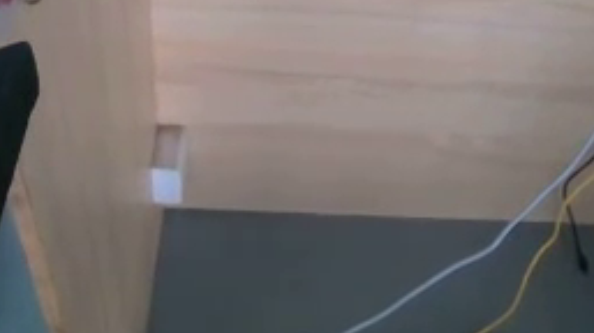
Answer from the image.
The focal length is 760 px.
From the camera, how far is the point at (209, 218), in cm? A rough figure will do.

Its depth is about 125 cm.

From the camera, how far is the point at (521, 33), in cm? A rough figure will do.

Its depth is about 99 cm.

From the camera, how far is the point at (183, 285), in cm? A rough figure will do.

Its depth is about 118 cm.

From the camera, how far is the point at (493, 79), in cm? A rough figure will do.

Its depth is about 106 cm.

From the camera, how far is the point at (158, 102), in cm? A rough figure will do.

Its depth is about 107 cm.

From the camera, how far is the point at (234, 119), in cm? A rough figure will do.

Its depth is about 110 cm.

